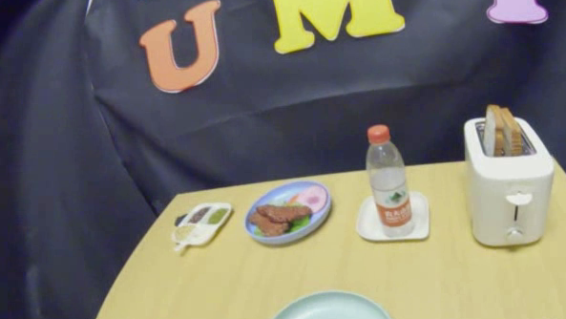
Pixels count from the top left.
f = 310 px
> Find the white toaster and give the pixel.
(509, 184)
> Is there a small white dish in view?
Yes
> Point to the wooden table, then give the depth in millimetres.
(443, 279), 383 millimeters
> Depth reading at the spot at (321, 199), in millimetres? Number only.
679
